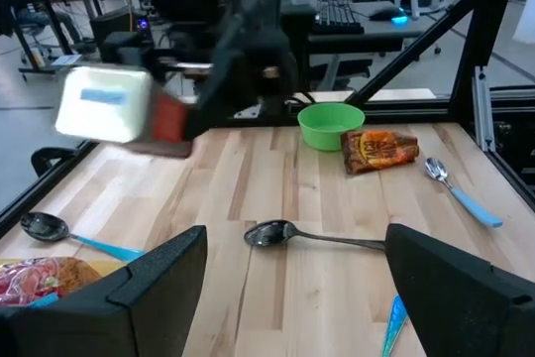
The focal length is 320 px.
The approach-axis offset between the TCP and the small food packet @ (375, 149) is 40 centimetres.
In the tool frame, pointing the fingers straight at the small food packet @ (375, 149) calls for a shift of 16 centimetres to the right and 7 centimetres down.
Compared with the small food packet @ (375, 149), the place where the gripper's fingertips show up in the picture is lower.
